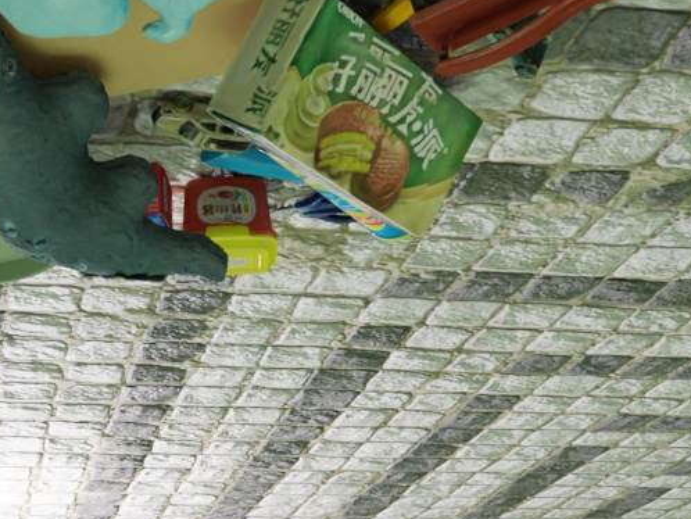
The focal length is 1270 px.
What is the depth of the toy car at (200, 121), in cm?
107.6
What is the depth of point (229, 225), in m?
1.154
